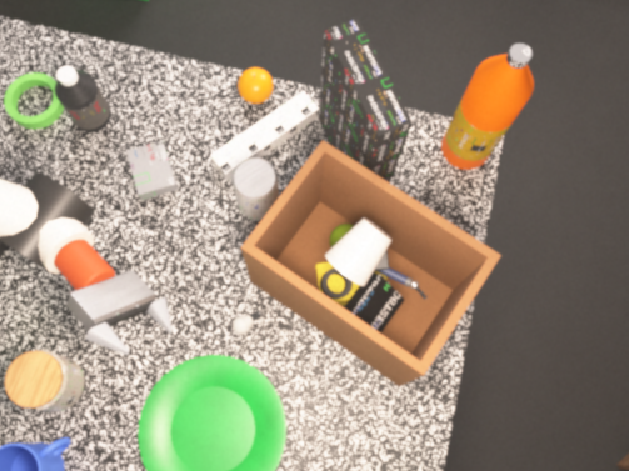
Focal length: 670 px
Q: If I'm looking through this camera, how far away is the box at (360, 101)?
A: Roughly 92.5 centimeters
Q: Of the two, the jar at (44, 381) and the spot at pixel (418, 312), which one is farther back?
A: The spot at pixel (418, 312)
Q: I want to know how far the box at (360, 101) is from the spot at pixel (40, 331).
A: Roughly 65.0 centimeters
